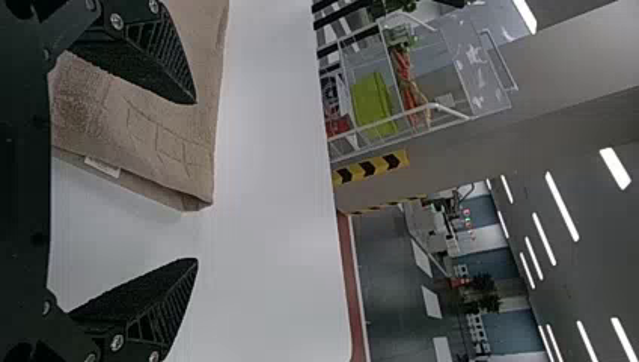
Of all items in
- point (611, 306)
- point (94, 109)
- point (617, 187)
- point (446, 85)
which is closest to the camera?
point (94, 109)

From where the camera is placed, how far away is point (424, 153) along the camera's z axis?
7.799 feet

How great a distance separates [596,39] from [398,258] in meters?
3.76

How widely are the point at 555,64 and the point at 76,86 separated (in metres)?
2.67

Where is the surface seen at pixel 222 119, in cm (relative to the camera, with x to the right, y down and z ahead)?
(-12.9, -7.5, 41.3)

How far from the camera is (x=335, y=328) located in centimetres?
54.2

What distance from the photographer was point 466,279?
11591 millimetres

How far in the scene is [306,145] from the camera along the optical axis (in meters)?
0.65

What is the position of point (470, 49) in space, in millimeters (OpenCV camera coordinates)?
(889, -793, 1974)

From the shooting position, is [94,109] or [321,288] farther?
[321,288]

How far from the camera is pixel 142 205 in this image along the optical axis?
0.27 meters

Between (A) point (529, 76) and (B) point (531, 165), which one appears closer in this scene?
(A) point (529, 76)

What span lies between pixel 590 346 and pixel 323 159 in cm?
842.5

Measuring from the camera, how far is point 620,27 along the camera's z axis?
81.66 inches

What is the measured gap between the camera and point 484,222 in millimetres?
11158

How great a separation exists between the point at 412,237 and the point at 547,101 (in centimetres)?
514.7

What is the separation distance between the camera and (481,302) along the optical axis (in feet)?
37.95

